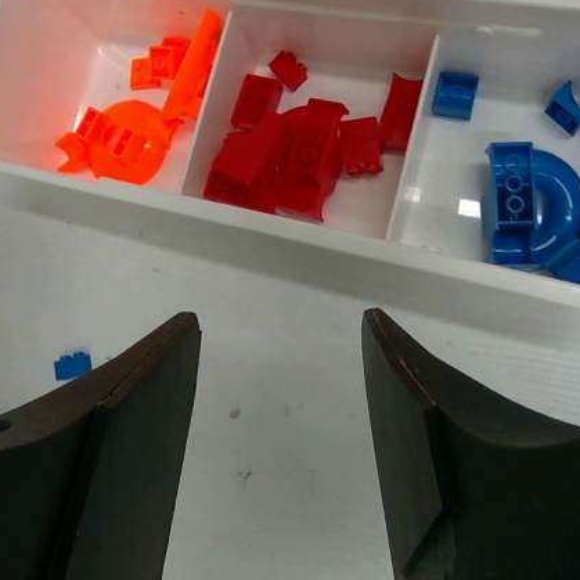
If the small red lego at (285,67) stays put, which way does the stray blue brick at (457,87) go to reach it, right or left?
left

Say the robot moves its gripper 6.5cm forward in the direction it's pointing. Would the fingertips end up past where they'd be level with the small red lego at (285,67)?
nope

